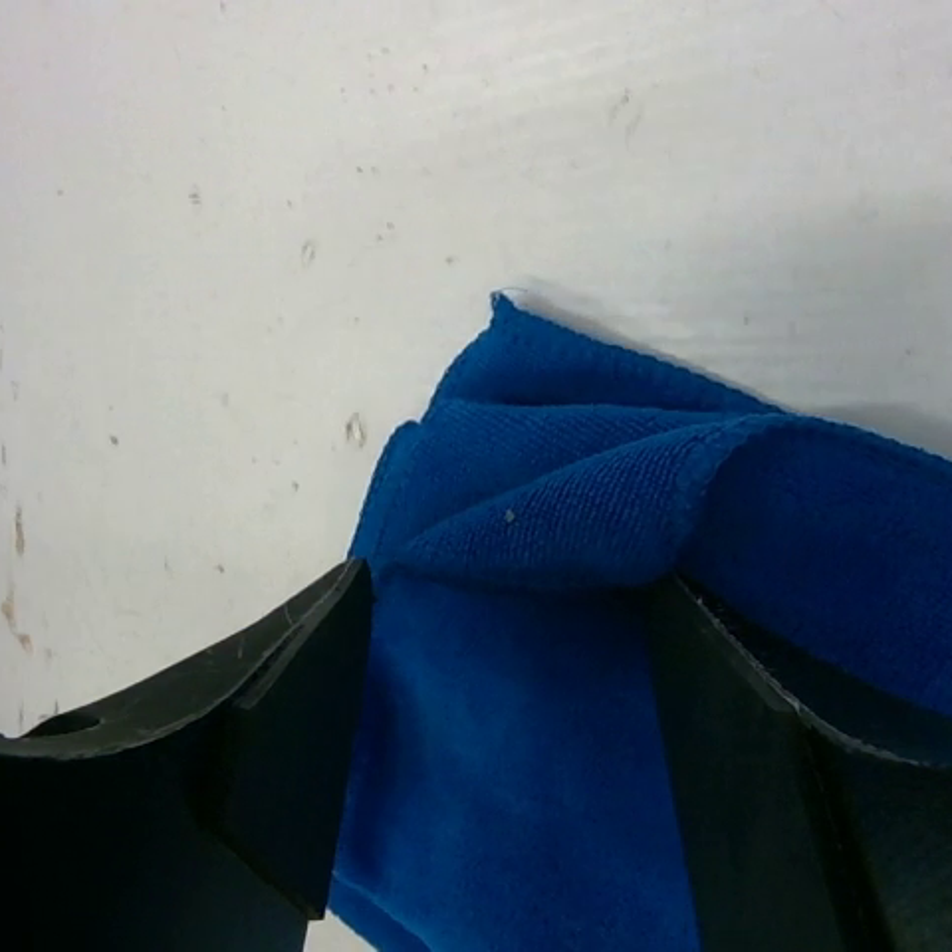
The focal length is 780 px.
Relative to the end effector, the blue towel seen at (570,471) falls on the right.
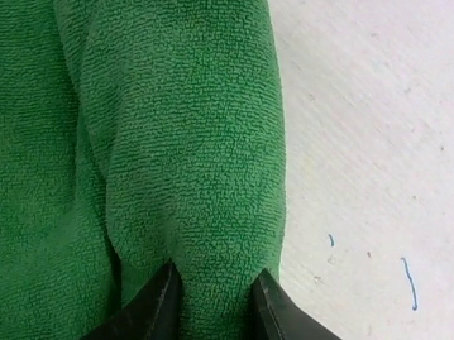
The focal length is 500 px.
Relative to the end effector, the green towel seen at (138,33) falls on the left.
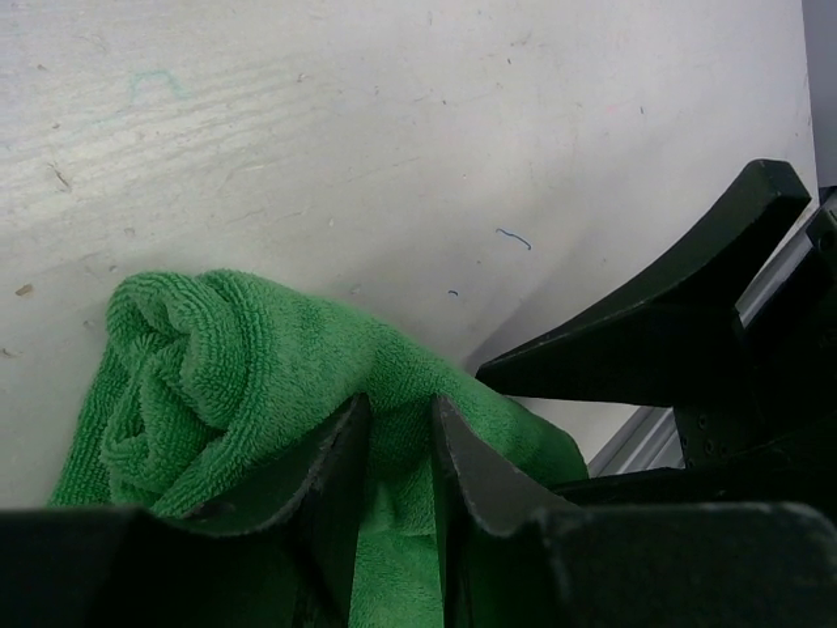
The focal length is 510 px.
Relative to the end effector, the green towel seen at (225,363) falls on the left.
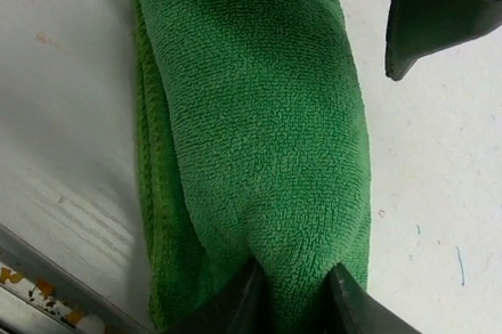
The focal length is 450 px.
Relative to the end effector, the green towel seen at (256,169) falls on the left.
